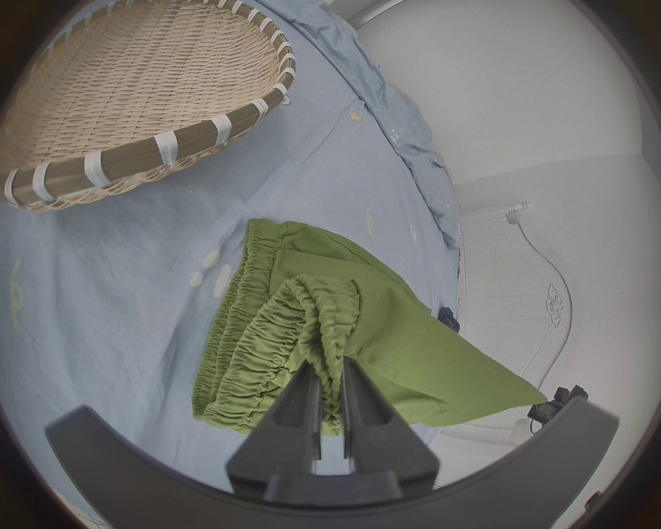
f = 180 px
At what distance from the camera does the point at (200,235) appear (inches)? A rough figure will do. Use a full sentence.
The camera sees the point at (200,235) at a depth of 5 in.
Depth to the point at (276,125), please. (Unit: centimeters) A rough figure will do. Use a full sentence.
The point at (276,125) has a depth from the camera of 17 cm.
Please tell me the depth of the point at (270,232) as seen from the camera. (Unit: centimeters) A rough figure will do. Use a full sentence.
Looking through the camera, the point at (270,232) is about 15 cm away.
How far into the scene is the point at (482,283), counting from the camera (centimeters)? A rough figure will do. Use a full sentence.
The depth of the point at (482,283) is 84 cm.
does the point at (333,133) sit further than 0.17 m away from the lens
yes
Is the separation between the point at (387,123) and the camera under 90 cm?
yes
